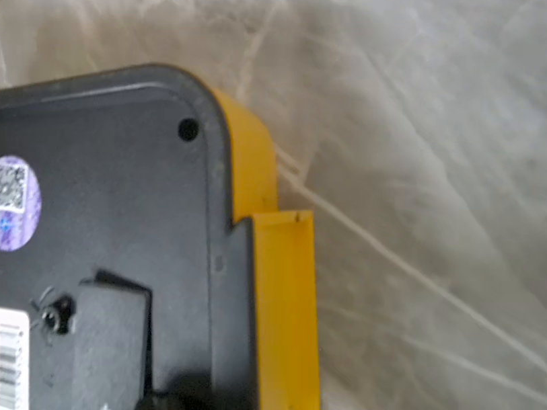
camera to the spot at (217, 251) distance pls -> The depth is 87 millimetres.
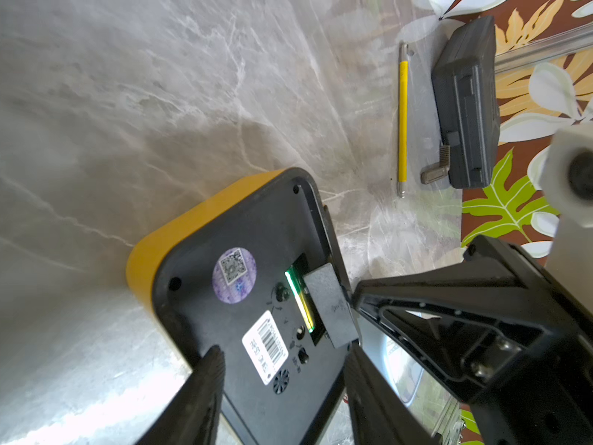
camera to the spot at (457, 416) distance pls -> The depth is 630 millimetres.
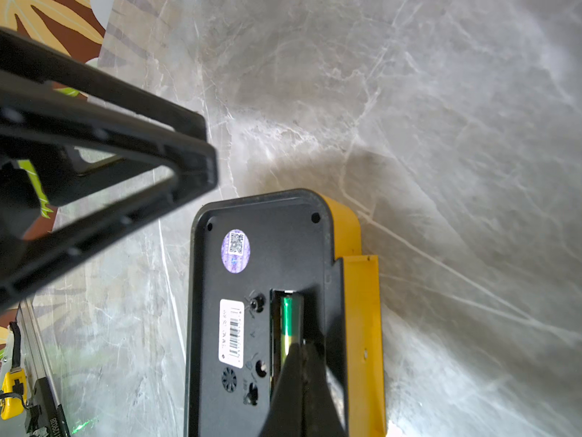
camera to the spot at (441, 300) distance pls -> The depth is 115 millimetres.
